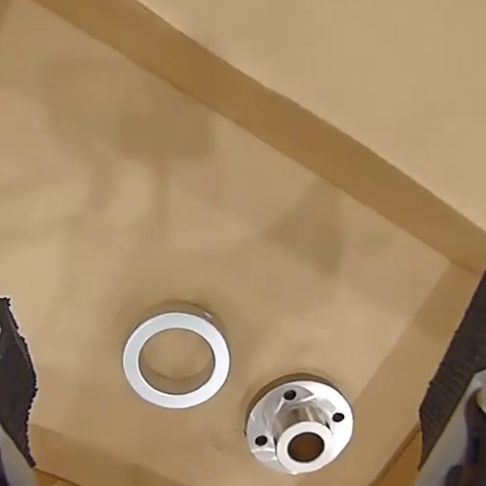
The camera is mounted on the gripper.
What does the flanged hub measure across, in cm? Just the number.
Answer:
5.5
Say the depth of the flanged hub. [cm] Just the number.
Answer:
23.8
